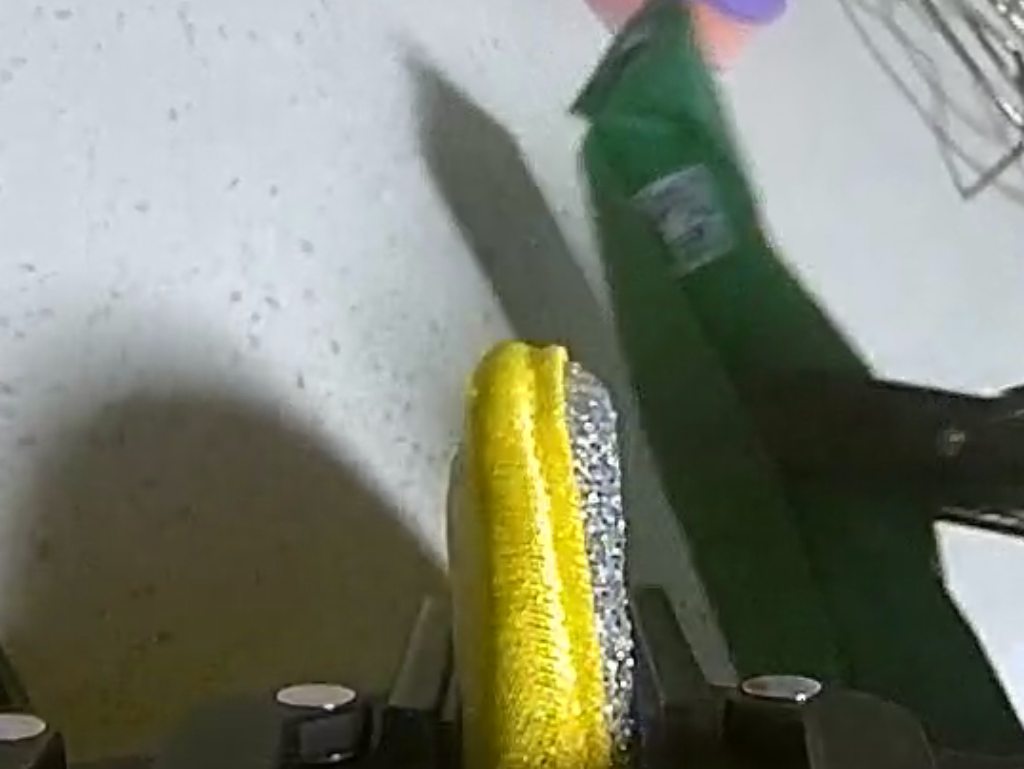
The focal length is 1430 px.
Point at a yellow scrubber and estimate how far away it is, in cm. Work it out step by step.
Position in the image: (533, 552)
Opposite edges: (455, 678), (634, 686)
Size in pixels = √((634 - 455)² + (686 - 678)²) = 179 px
True size ≈ 1.4 cm
Depth = focal length · true size / size in pixels = 1430 · 1.4 / 179 = 11.2 cm
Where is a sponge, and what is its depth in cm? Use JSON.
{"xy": [533, 648], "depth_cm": 10.5}
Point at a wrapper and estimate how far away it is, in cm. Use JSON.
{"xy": [714, 343], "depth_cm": 25.5}
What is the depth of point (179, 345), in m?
0.225
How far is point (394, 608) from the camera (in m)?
0.224
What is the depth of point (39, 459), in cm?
19.4
